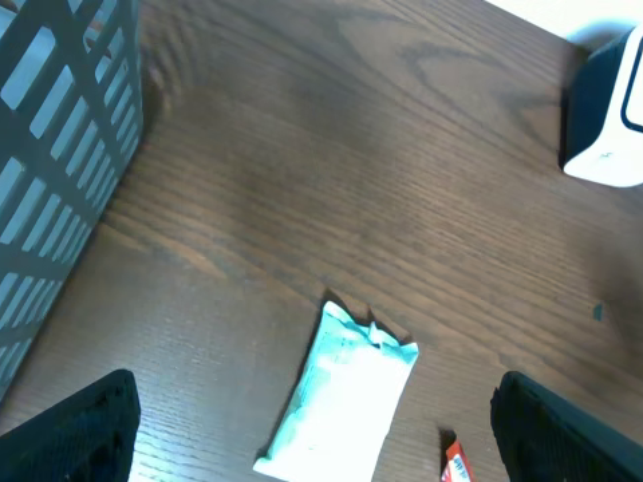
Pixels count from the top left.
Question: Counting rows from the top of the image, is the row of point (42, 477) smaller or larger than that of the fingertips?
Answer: The row number is larger for point (42, 477).

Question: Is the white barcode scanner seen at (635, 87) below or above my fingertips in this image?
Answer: The white barcode scanner seen at (635, 87) appears above the fingertips in the image.

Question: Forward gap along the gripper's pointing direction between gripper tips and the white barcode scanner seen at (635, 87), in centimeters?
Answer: 32.0 centimeters more.

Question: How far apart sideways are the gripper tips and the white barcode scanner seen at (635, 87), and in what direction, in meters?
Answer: Best guess: 0.276 meters to the right.

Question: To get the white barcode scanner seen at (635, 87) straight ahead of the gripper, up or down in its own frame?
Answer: Shift up.

